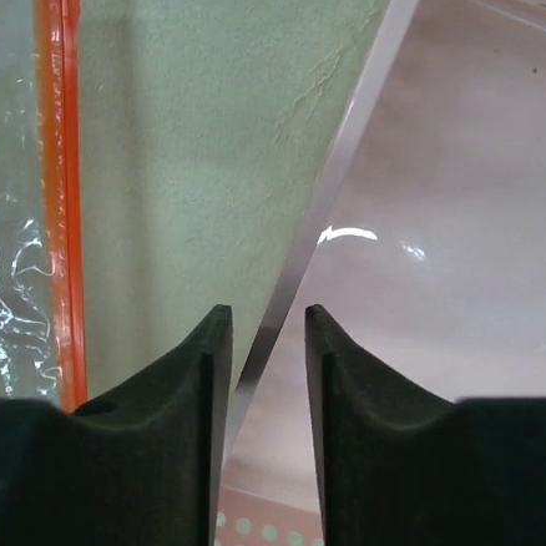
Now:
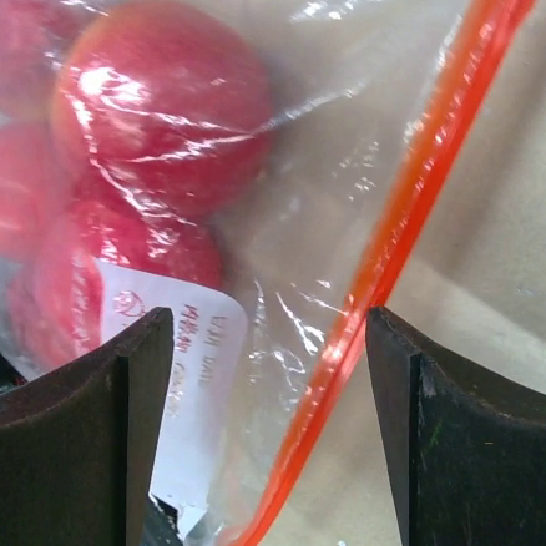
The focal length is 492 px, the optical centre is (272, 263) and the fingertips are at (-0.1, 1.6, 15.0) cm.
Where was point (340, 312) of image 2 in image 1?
[50, 292]
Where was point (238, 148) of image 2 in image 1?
out of view
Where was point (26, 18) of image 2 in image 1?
out of view
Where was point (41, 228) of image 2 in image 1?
out of view
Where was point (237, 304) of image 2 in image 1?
out of view
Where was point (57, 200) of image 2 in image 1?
out of view
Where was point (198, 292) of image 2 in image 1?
out of view
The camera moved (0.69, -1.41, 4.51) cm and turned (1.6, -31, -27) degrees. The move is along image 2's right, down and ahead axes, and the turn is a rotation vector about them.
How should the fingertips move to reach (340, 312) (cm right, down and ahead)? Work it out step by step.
In image 1: (50, 292)
Lens distortion: small
Corrected for the turn = (50, 292) rotated by (-1.6, 31, 27) degrees = (328, 267)
Shift in y = 267 - 312 = -45 px
Pixels from centre = 267 - 263 = 4 px
Depth = (focal length · move down - pixels from centre · move ahead) / shift = (492 · (-1.41) - 4 · 4.51) / (-45) = (-693.72 - 18.04) / (-45) = -711.76 / (-45) = 15.8 cm
Right of the camera = (x - centre x) · depth / focal length = (340 - 272) · 15.8 / 492 = 2.2 cm
Down from the camera = (y - centre y) · depth / focal length = (312 - 263) · 15.8 / 492 = 1.6 cm
Offset = (right, down, depth) - fingertips = (2.2, 1.6, 15.8) - (-0.1, 1.6, 15.0) = (2.3, 0.0, 0.8) cm
Would closing now pinch that exact spot? maybe
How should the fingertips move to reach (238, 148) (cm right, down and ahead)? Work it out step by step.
In image 1: out of view, so can't triangulate
Estimated depth ≈ 16.5 cm
Right of the camera = (x - centre x) · depth / focal length = (238 - 272) · 16.5 / 492 = -1.1 cm
Down from the camera = (y - centre y) · depth / focal length = (148 - 263) · 16.5 / 492 = -3.9 cm
Offset = (right, down, depth) - fingertips = (-1.1, -3.9, 16.5) - (-0.1, 1.6, 15.0) = (-1.0, -5.5, 1.5) cm
Would closing now pinch that exact spot? no
